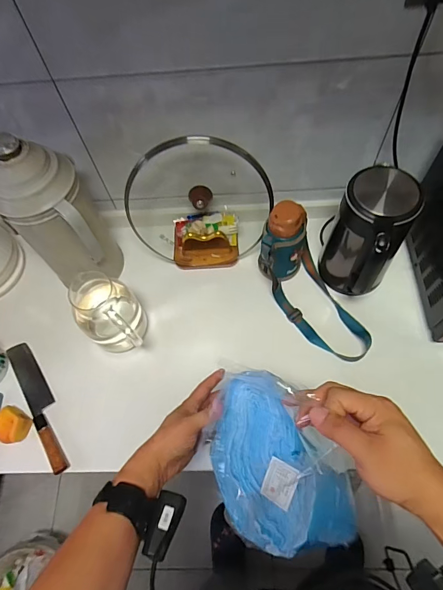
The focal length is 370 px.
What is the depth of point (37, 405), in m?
0.755
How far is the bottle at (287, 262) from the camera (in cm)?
74.4
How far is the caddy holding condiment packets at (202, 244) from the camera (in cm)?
88.7
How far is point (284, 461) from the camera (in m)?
0.451
